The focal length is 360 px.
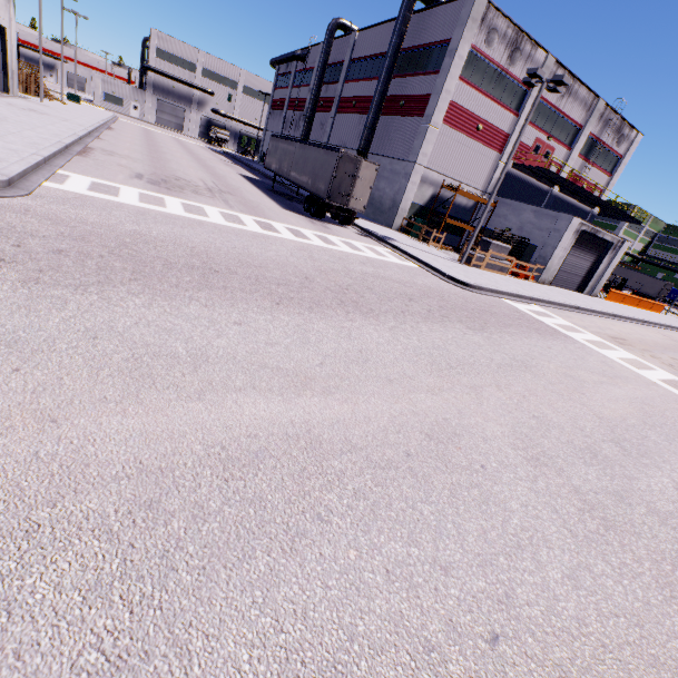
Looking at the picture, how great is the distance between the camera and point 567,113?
96.2ft

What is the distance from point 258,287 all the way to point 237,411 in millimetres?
4395

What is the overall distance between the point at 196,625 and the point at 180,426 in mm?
1853

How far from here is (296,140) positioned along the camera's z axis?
25.1 m

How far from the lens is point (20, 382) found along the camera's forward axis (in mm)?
3627

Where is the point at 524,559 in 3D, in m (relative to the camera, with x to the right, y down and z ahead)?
(1.88, 2.23, 3.64)

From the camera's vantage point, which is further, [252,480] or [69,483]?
[252,480]

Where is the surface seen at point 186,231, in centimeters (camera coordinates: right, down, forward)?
(-445, -316, 1036)

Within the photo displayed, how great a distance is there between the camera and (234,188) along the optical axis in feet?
72.4

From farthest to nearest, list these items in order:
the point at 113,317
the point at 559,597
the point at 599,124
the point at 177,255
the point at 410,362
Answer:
the point at 599,124
the point at 177,255
the point at 410,362
the point at 113,317
the point at 559,597

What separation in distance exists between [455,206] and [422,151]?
597cm

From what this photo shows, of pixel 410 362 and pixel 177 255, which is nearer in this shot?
pixel 410 362

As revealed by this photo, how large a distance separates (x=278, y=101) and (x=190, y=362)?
58473 mm

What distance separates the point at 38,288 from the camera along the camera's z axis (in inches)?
206

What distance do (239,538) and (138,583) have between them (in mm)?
733

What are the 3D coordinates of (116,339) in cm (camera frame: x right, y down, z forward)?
(-296, 0, 476)

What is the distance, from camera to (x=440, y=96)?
2378 centimetres

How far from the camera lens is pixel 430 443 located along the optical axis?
4.87m

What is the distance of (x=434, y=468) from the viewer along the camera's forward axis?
14.6 ft

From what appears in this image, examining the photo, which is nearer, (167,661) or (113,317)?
(167,661)

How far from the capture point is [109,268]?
6564 millimetres

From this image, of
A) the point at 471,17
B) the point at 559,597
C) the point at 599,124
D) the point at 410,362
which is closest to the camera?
the point at 559,597

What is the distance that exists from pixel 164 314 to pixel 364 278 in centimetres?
740
